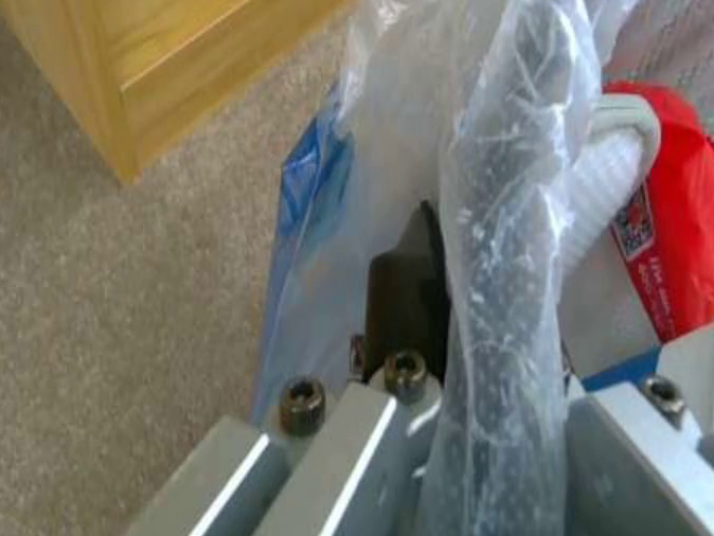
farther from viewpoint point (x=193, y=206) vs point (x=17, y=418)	point (x=193, y=206)
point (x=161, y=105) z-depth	0.453 meters
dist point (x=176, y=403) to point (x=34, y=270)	0.146 meters
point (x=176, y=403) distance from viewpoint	0.429 meters
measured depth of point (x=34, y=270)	0.443 meters
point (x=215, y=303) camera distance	0.461 meters
